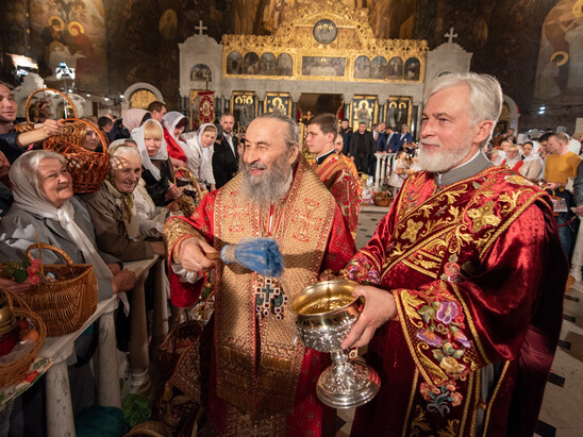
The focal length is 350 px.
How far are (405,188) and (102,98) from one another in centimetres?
2144

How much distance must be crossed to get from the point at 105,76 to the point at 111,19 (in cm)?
317

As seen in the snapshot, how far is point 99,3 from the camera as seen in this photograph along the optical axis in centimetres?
1878

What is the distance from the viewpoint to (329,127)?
166 inches

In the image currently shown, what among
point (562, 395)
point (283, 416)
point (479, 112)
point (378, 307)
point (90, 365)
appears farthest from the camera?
point (562, 395)

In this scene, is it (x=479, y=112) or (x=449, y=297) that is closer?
(x=449, y=297)

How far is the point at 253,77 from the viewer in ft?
58.1

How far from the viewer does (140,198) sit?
12.0ft

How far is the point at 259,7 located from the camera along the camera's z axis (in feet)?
77.4

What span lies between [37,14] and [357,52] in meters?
16.0

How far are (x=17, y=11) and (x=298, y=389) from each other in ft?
68.9

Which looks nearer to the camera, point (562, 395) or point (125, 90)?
point (562, 395)

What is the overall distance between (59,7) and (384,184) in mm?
18683

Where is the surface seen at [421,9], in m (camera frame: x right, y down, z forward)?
(7.93, -12.83, 21.81)

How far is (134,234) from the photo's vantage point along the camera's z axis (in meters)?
3.35

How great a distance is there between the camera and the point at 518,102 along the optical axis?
1986 cm

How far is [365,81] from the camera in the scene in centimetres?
1794

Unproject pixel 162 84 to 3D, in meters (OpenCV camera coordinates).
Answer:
(-7.57, -7.83, 19.89)

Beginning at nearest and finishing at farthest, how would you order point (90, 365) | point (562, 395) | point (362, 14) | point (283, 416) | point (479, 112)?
point (479, 112), point (283, 416), point (90, 365), point (562, 395), point (362, 14)

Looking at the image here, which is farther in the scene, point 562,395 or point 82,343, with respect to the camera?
point 562,395

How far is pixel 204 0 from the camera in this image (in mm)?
20013

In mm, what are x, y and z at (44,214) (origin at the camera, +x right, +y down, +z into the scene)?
(-1533, -26, 2066)

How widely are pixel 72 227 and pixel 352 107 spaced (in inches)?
706
